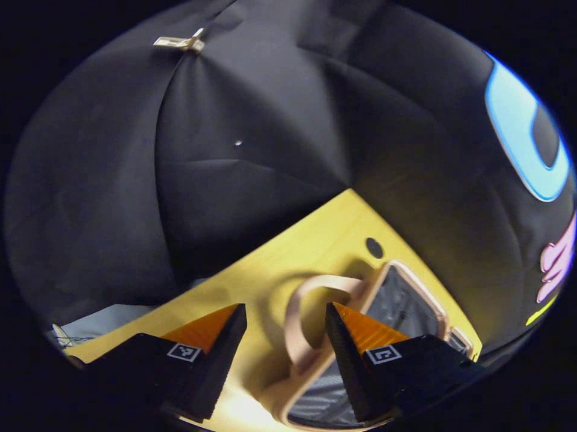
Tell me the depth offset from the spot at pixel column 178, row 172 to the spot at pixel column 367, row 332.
I'd say -239 millimetres.
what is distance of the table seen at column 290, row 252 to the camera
Close to 284 millimetres.
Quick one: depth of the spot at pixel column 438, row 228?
Roughly 336 millimetres from the viewpoint.
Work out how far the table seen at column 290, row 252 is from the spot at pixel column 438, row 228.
Close to 340 millimetres.
